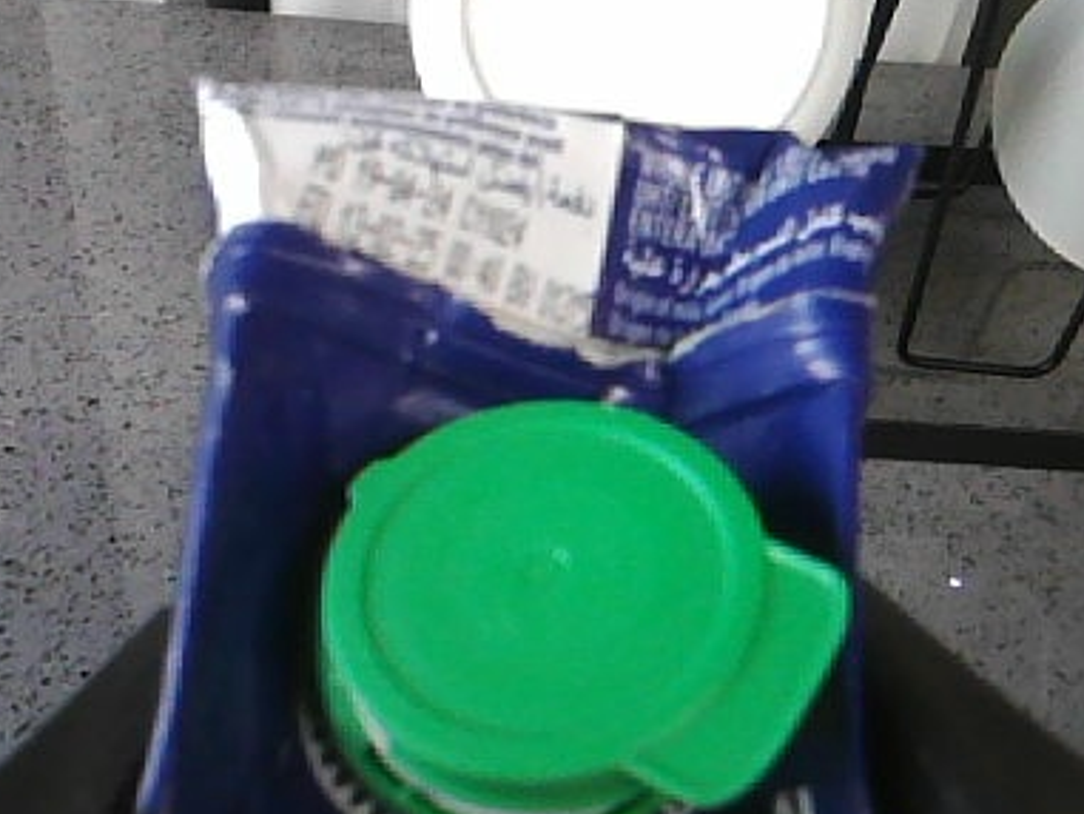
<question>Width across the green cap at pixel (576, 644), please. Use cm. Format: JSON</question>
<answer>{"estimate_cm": 2.9}</answer>
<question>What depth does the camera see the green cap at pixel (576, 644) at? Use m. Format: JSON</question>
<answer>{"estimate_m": 0.084}</answer>
